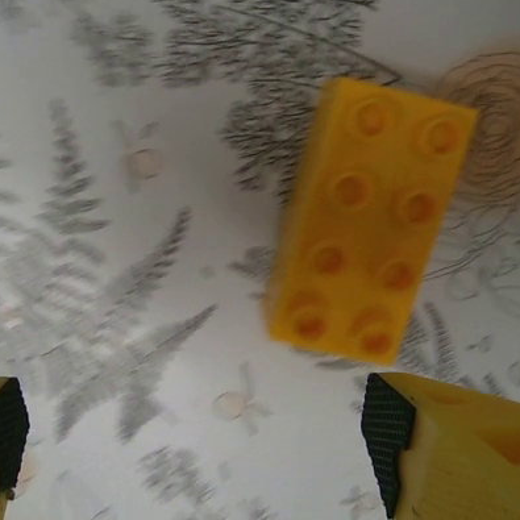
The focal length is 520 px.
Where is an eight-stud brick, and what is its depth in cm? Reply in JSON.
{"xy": [369, 233], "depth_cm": 11.7}
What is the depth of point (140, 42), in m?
0.129
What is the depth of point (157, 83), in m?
0.131
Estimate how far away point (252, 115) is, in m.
0.132
